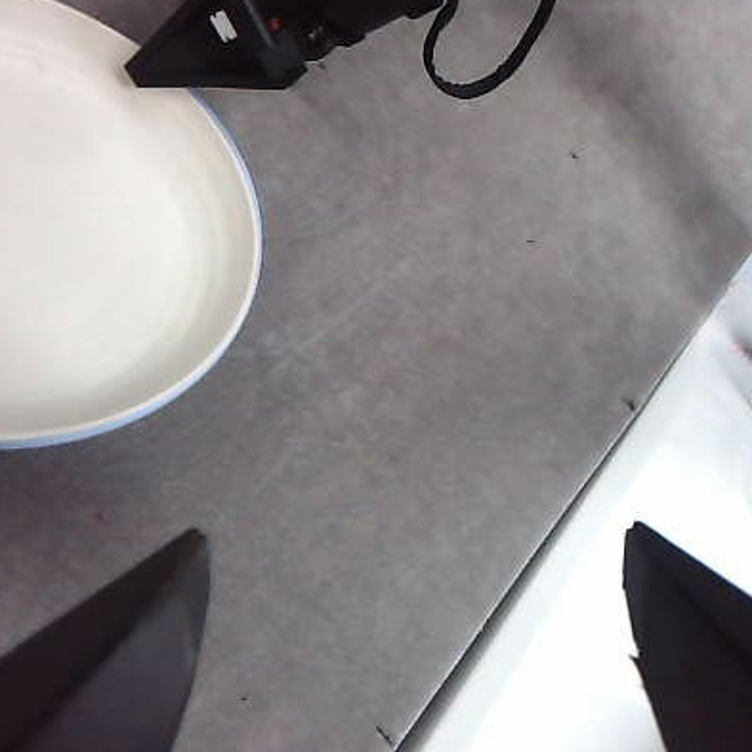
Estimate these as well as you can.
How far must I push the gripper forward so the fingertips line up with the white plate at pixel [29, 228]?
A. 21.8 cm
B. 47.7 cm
A
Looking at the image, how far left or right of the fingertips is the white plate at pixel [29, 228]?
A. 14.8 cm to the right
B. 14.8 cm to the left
B
